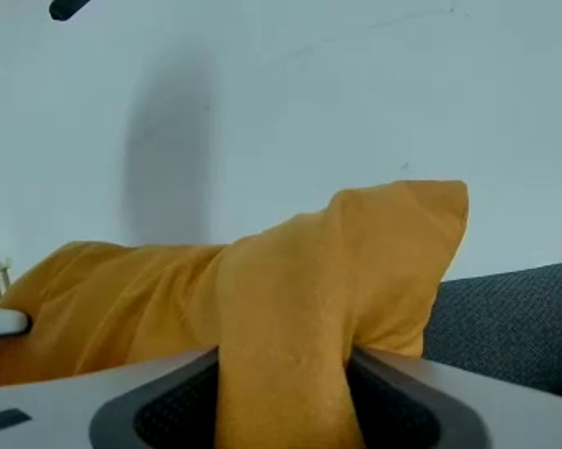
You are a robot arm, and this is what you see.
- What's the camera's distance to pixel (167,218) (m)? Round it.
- 0.37 m
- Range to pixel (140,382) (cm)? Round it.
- 7 cm
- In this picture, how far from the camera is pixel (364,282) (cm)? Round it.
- 10 cm
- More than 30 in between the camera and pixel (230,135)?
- No
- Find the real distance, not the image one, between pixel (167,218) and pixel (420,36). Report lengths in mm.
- 409 mm
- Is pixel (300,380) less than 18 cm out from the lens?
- Yes
